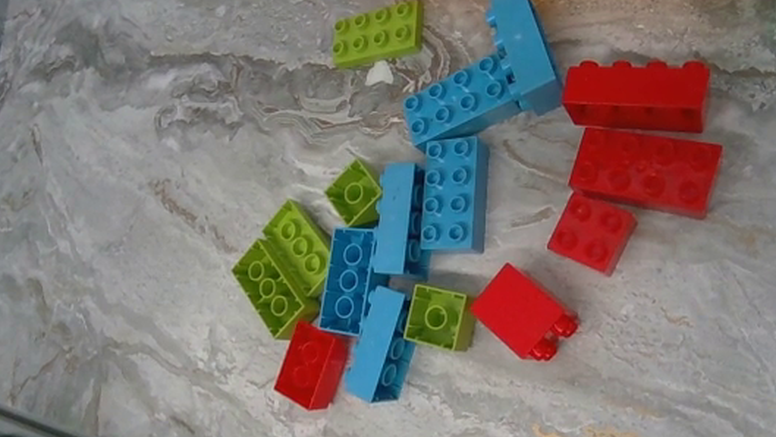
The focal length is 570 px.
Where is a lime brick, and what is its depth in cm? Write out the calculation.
Pixel: (380, 34)
Endpoints: (372, 12), (384, 58)
Size in the image = √((384 − 372)² + (58 − 12)²) = 48 px
Real size ≈ 3.2 cm
Depth = focal length × real size ÷ size in the image = 570 × 3.2 ÷ 48 = 38.0 cm
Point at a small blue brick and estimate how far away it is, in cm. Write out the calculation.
Pixel: (461, 104)
Endpoints: (444, 79), (471, 133)
Size in the image = √((471 − 444)² + (133 − 79)²) = 60 px
Real size ≈ 3.5 cm
Depth = focal length × real size ÷ size in the image = 570 × 3.5 ÷ 60 = 33.2 cm
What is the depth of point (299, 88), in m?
0.41
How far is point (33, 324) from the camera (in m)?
0.54
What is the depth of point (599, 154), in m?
0.28
